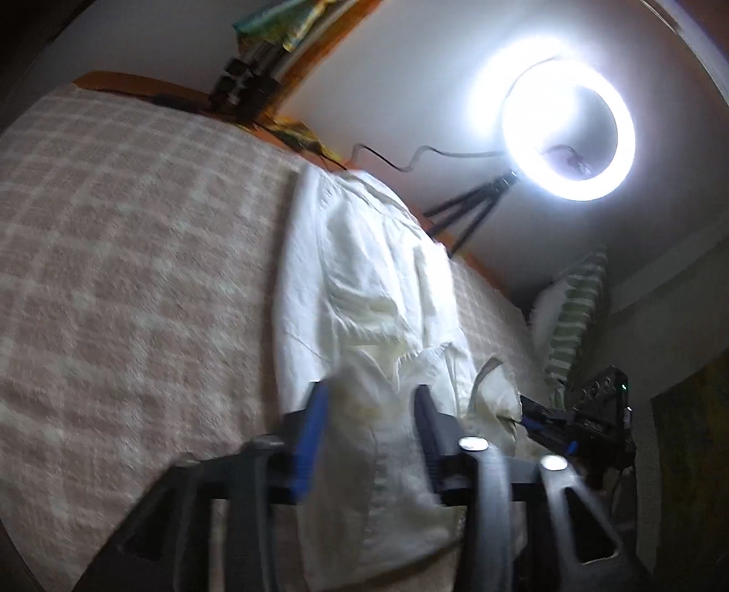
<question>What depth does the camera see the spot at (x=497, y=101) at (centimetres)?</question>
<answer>The spot at (x=497, y=101) sits about 31.7 cm away.</answer>
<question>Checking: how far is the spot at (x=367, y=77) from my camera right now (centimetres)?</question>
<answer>Maybe 28.8 cm.</answer>
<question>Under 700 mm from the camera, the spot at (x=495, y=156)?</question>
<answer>yes</answer>
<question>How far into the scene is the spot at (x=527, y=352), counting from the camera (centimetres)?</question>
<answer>Estimated at 67.7 cm.</answer>
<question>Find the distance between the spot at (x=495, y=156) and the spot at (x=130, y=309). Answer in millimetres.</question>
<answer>Best guess: 551 mm.</answer>
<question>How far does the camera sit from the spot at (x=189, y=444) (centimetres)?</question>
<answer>About 11.7 cm from the camera.</answer>
